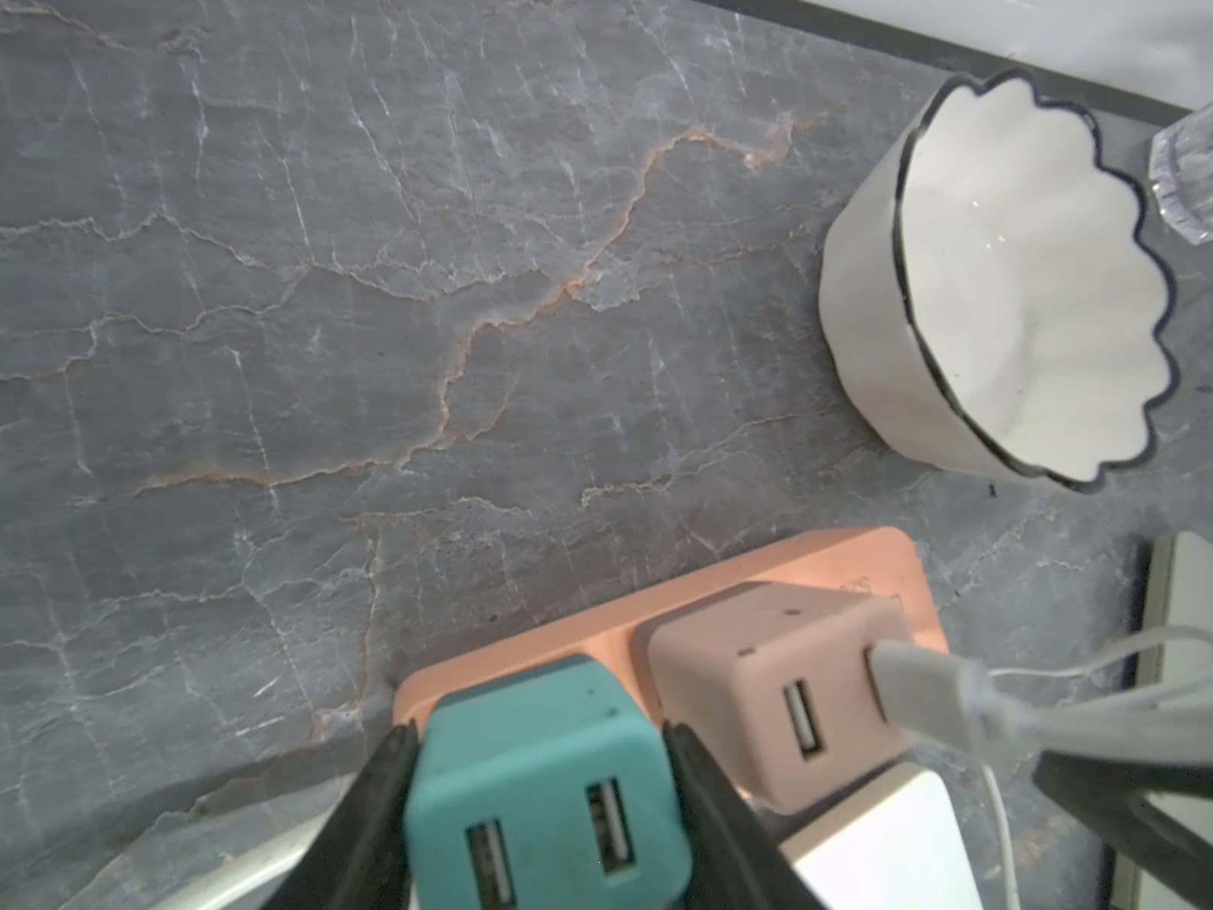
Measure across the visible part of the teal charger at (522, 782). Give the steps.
Physical size ≈ 3.6 cm
Edge pixels: (412, 782), (674, 782)
Size in pixels = 674 - 412 = 262 px
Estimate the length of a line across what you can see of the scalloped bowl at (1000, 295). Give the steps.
Physical size ≈ 13.8 cm
Edge pixels: (978, 473), (1031, 80)
Size in pixels = √((1031 - 978)² + (473 - 80)²) = 397 px
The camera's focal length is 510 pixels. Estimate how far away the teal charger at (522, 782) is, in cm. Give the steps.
Distance = focal length × physical size / size in pixels = 510 × 3.6 / 262 = 7.0 cm
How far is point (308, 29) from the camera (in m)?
0.156
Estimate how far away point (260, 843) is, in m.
0.129
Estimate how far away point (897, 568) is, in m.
0.153
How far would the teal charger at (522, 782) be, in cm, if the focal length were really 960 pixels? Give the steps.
Distance = focal length × physical size / size in pixels = 960 × 3.6 / 262 = 13.2 cm
